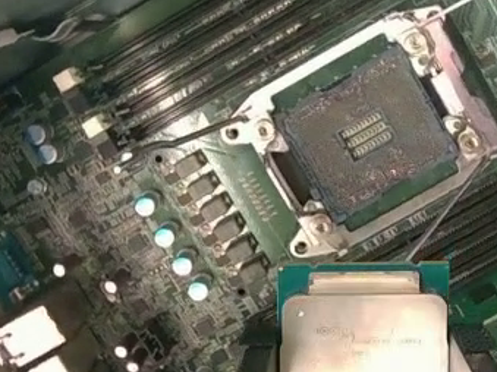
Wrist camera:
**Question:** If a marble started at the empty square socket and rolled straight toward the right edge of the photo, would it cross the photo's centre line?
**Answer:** No

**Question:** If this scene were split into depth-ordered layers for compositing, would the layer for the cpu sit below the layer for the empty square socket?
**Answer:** No

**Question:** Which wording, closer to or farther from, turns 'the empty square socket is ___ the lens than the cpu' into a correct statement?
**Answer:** Farther from

